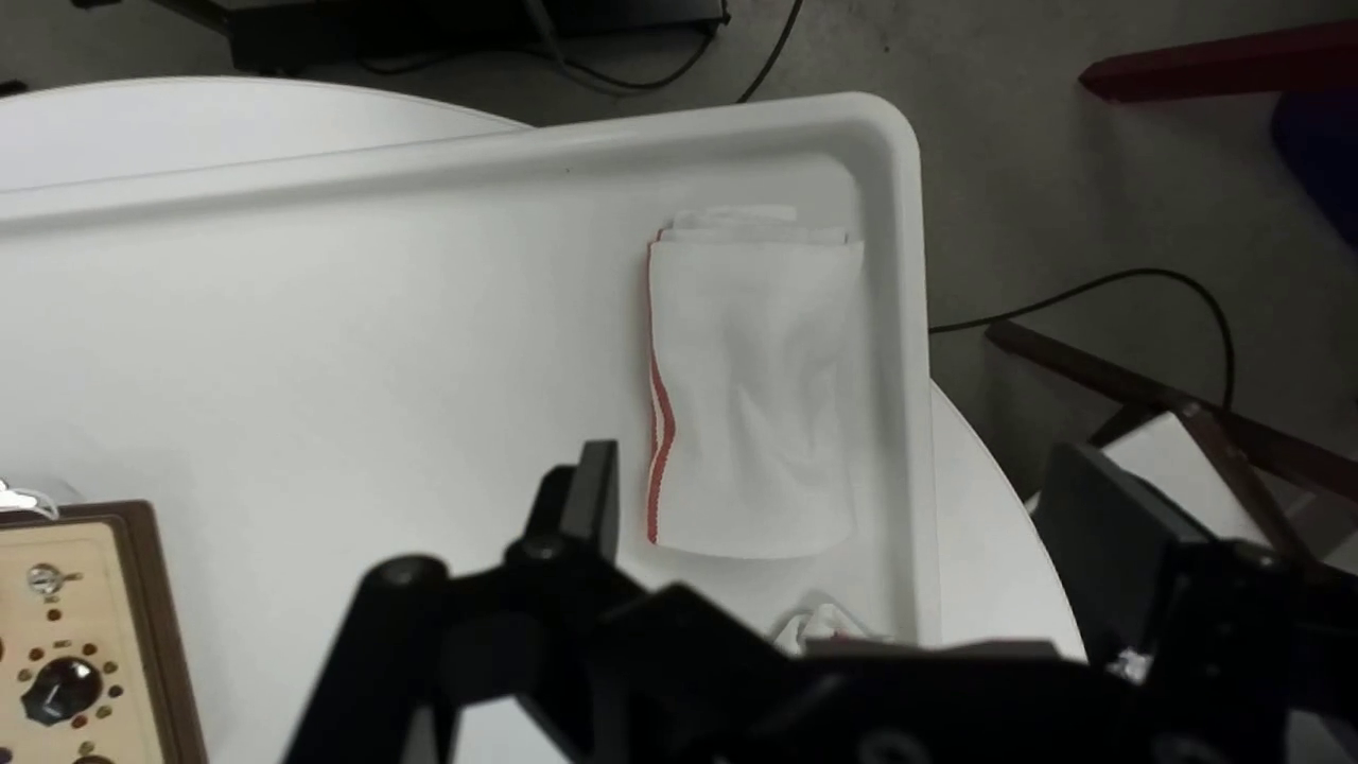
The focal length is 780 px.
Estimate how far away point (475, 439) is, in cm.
38.4
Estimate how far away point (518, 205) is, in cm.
36.4
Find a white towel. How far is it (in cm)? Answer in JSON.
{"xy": [747, 486], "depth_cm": 36.8}
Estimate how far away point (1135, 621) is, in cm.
13.1
